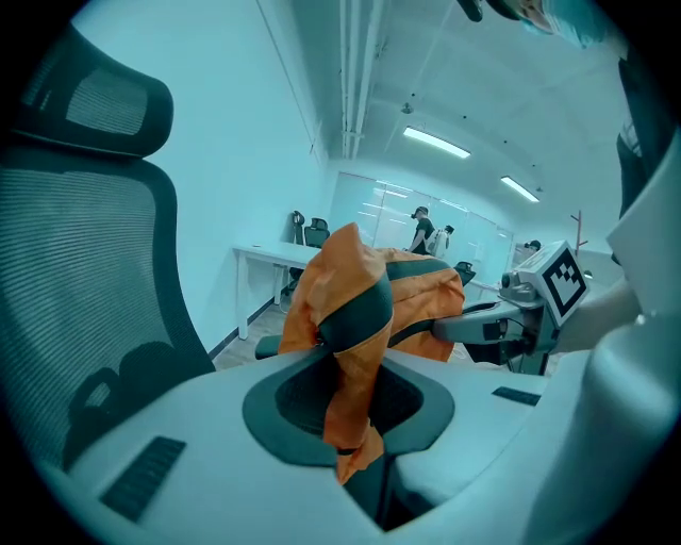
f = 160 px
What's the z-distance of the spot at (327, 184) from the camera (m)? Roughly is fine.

about 3.4 m

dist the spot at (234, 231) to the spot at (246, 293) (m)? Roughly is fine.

about 0.5 m

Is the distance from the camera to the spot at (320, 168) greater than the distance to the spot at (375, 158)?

no

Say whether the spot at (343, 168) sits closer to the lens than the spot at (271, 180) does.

no

